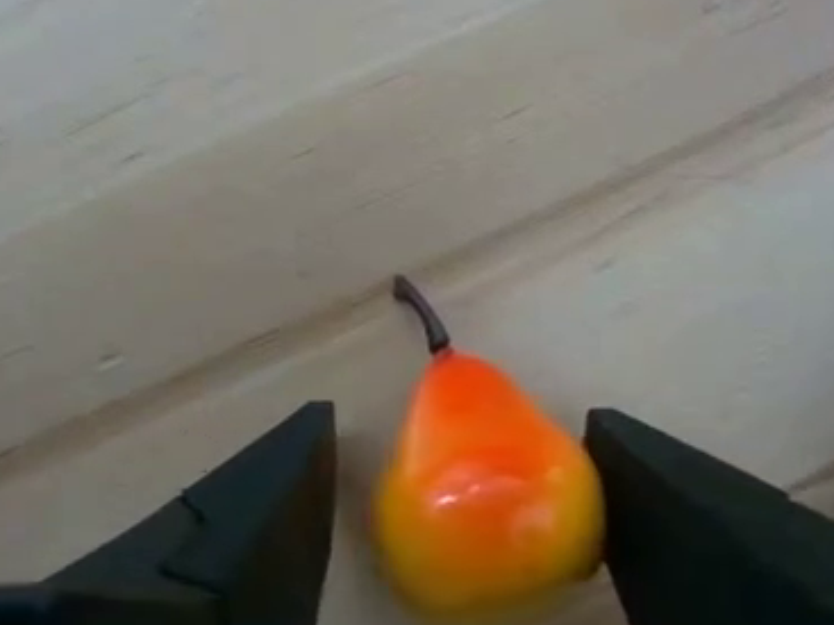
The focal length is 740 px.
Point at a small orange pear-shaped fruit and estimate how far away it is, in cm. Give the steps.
Location: (482, 487)
Edges: (394, 445), (590, 463)
Apparent span = sqrt((590 - 394)^2 + (463 - 445)^2) = 197 px
True span: about 2.5 cm
Distance = focal length * true span / apparent span = 740 * 2.5 / 197 = 9.4 cm
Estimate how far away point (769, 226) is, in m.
0.117
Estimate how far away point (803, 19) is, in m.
0.120
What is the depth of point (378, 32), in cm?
11.6
